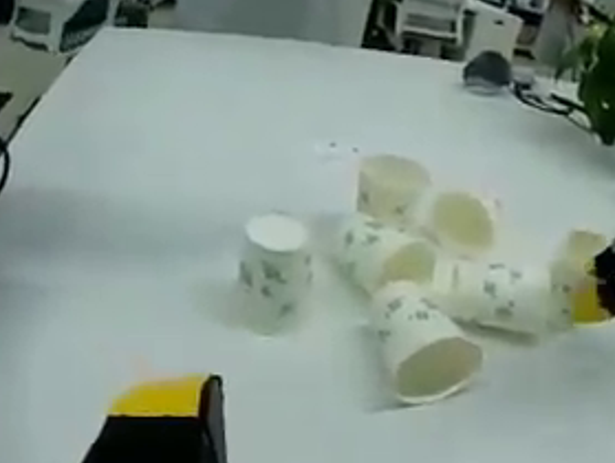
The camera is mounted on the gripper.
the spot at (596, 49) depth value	29.1 in
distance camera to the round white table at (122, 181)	21.1 in
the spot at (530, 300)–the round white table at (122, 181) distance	18.3 in
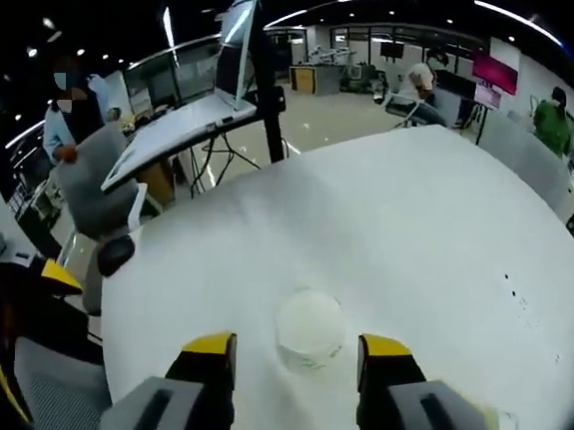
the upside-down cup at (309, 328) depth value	5.0 in
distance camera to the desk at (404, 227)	11.3 in
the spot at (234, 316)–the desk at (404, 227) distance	10.7 in
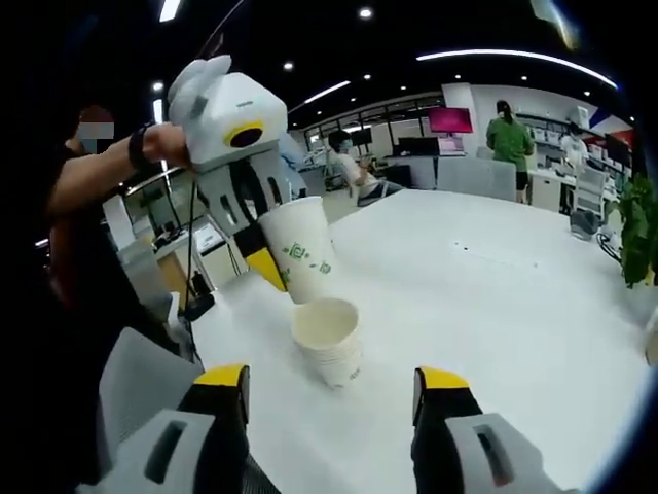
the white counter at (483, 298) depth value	12.5 in
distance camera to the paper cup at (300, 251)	7.0 in
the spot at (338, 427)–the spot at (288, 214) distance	9.3 in
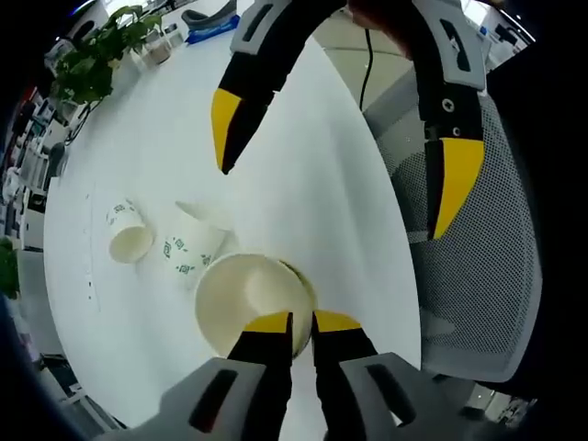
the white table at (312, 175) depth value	9.5 in
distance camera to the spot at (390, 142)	10.9 in
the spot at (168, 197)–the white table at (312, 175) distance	8.2 in
